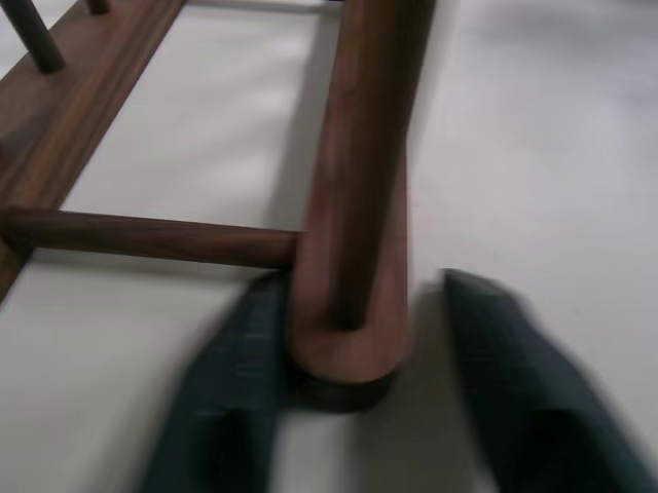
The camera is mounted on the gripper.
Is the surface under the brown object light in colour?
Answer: Yes, it's whitish.
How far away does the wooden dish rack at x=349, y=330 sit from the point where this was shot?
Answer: 8.3 centimeters
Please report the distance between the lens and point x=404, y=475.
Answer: 7.9 centimeters
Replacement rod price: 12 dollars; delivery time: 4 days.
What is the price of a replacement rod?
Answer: A replacement rod costs 12 dollars.
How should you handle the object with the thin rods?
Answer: Grip it gently, without bending the rods.
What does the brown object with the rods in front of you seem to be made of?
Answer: It seems to be made of dark brown wood.
